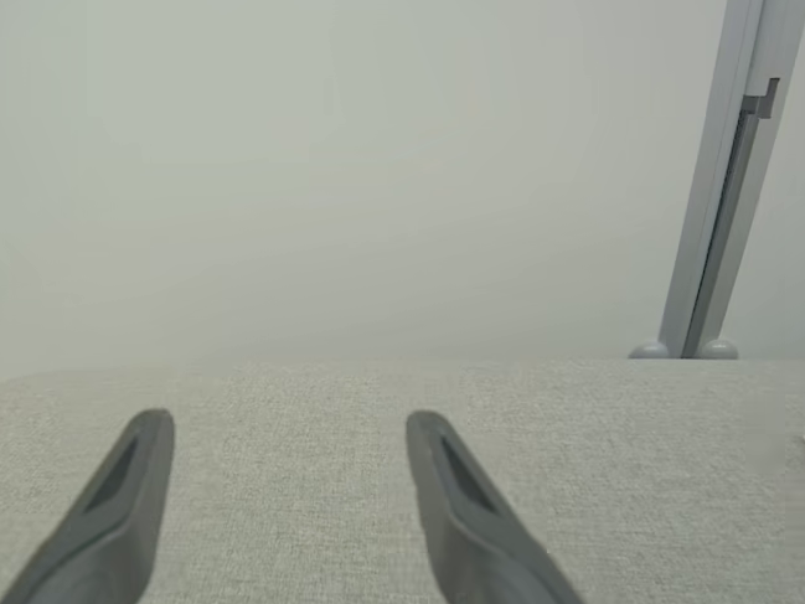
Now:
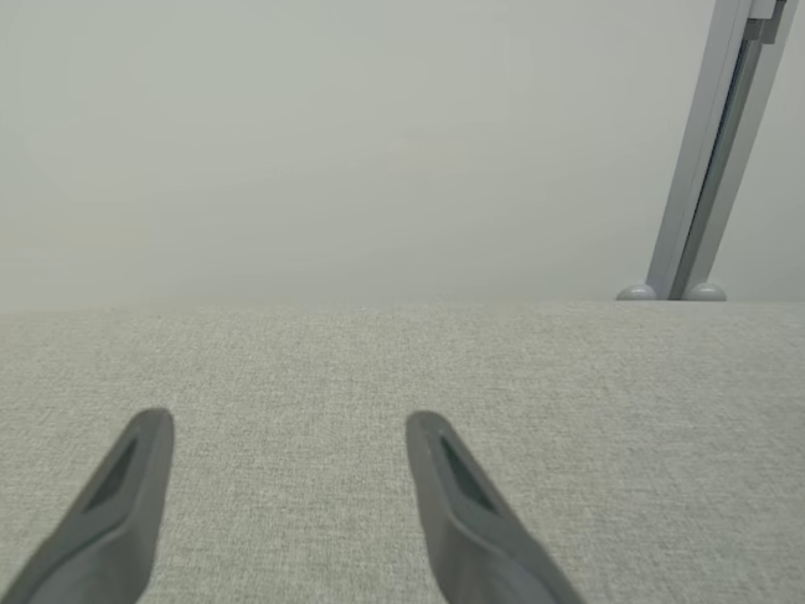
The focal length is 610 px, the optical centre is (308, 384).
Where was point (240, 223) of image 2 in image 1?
[270, 284]
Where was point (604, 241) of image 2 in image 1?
[616, 300]
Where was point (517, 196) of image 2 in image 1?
[531, 259]
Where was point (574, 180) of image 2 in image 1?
[585, 244]
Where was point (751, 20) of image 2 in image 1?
[746, 97]
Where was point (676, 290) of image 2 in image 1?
[689, 347]
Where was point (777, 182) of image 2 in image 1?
[779, 245]
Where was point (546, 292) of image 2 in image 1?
[561, 348]
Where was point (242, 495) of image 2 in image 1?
[284, 534]
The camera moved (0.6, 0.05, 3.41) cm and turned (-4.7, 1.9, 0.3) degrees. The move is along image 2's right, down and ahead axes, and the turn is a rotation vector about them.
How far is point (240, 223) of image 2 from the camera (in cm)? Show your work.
Same point in image 1: (270, 284)
Lens distortion: small
With the camera's turn undone = (270, 284) rotated by (4.7, -1.9, -0.3) degrees = (248, 232)
Shift in y = 232 - 223 = 9 px, too small to triangulate
Estimated depth ≈ 66.5 cm
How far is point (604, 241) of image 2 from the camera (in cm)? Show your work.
Same point in image 1: (616, 300)
Lens distortion: small
With the camera's turn undone = (616, 300) rotated by (4.7, -1.9, -0.3) degrees = (595, 249)
Shift in x = 595 - 604 = -9 px, too small to triangulate
Estimated depth ≈ 61.7 cm
